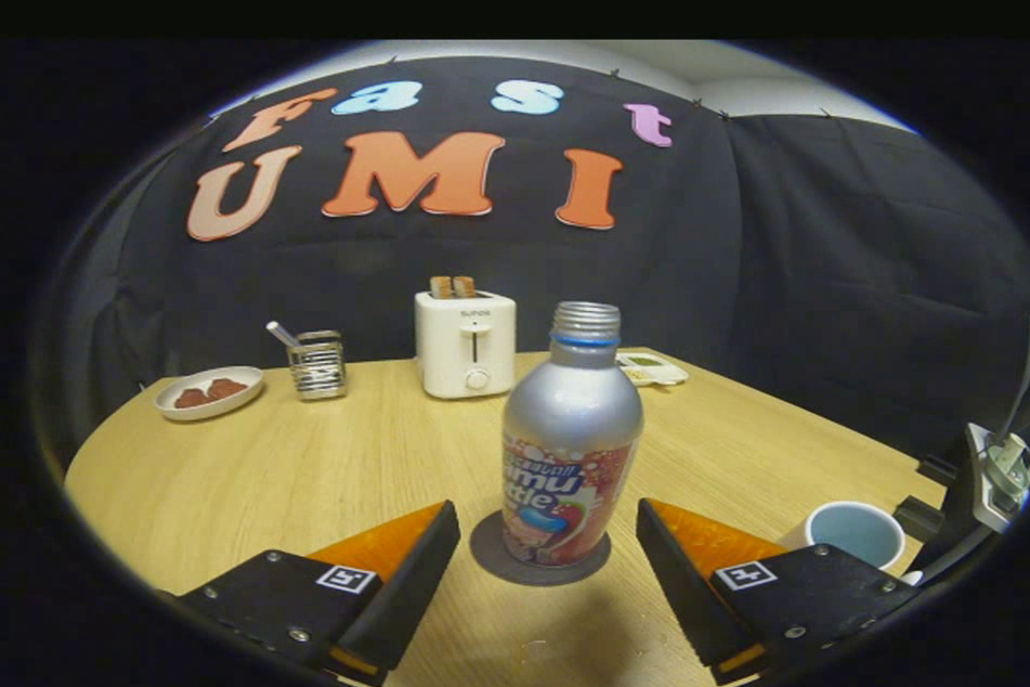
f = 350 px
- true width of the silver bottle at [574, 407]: 64 millimetres
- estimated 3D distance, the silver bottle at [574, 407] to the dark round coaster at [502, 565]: 133 millimetres
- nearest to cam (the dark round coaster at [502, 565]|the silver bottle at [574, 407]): the silver bottle
